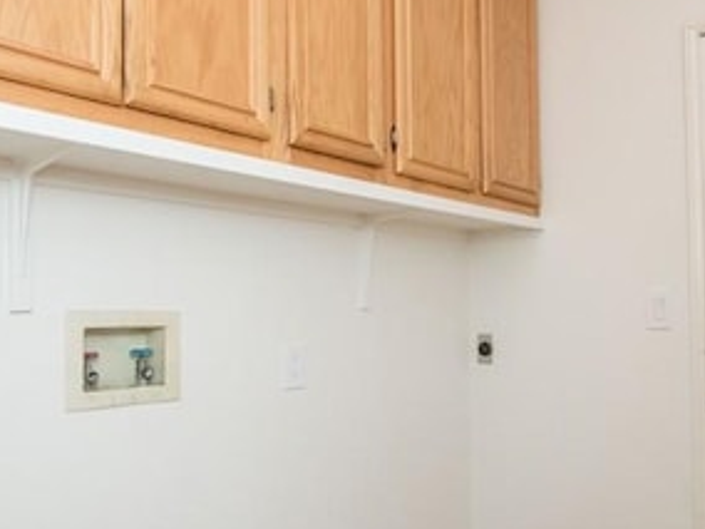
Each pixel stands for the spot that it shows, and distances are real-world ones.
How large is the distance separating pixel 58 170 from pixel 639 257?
1.66 meters

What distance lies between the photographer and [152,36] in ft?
4.06

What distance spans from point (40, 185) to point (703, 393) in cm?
183

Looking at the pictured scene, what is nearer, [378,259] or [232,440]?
[232,440]

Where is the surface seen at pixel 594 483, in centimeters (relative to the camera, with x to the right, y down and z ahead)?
(83, 74, 206)

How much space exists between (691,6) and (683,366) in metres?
1.12

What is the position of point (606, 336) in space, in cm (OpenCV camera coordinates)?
(86, 24, 206)

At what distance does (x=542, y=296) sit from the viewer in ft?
7.29

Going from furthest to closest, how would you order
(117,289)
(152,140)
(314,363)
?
1. (314,363)
2. (117,289)
3. (152,140)

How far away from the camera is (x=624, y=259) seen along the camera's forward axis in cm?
203

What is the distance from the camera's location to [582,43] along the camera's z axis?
2.18 metres

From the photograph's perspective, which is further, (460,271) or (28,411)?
(460,271)

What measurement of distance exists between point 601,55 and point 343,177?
1155mm

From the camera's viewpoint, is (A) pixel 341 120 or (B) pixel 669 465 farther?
(B) pixel 669 465

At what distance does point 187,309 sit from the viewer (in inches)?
62.0

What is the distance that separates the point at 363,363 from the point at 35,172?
1.05 meters

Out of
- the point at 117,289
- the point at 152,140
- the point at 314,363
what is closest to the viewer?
the point at 152,140

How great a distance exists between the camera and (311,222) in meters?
1.86

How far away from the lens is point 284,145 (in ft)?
4.75

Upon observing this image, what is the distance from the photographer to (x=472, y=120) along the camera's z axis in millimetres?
1961

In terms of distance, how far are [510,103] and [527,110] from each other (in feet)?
0.38

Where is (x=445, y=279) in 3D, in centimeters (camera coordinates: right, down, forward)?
(35, 6, 232)

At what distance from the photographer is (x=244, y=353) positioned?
5.51ft
